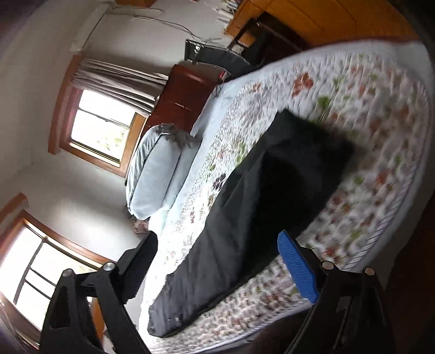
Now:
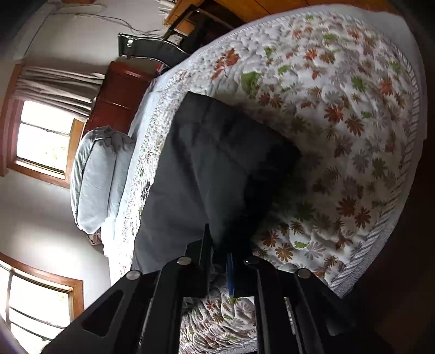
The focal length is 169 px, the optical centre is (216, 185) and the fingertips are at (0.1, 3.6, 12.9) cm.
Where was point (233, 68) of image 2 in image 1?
[311, 90]
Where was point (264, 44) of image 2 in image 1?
[331, 74]
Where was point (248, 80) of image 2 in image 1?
[322, 102]
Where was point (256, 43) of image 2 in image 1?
[325, 72]
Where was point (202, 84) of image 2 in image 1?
[284, 99]
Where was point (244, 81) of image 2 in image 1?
[319, 102]
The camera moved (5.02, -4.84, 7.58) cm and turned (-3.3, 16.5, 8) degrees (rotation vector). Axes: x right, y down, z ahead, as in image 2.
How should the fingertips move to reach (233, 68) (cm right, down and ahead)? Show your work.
Same point in image 1: (311, 90)
Lens distortion: too large to triangulate
Estimated depth ≈ 18.5 cm
Right of the camera ≈ 2.2 cm
Down from the camera ≈ -15.6 cm
Offset = (right, down, depth) − fingertips = (2.2, -15.6, 18.5) − (0.1, 3.6, 12.9) = (2.1, -19.2, 5.6) cm
Between the fingers? no
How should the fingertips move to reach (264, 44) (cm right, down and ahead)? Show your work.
Same point in image 1: (331, 74)
Lens distortion: too large to triangulate
Estimated depth ≈ 14.8 cm
Right of the camera ≈ 5.9 cm
Down from the camera ≈ -17.5 cm
Offset = (right, down, depth) − fingertips = (5.9, -17.5, 14.8) − (0.1, 3.6, 12.9) = (5.8, -21.1, 1.9) cm
Between the fingers? no
